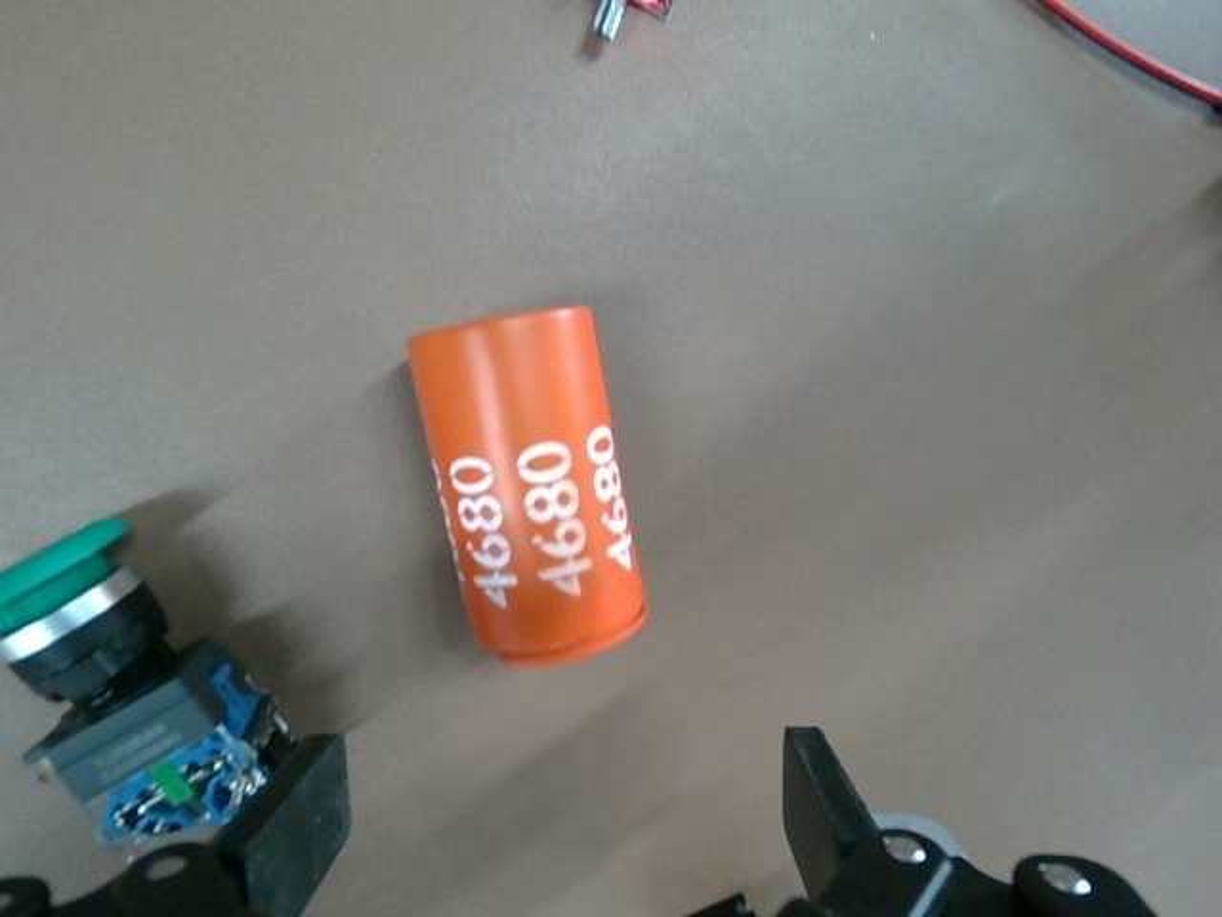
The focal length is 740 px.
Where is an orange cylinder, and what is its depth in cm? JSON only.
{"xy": [510, 390], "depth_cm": 16.5}
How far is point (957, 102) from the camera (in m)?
0.22
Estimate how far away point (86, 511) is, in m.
0.18
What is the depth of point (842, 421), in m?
0.23
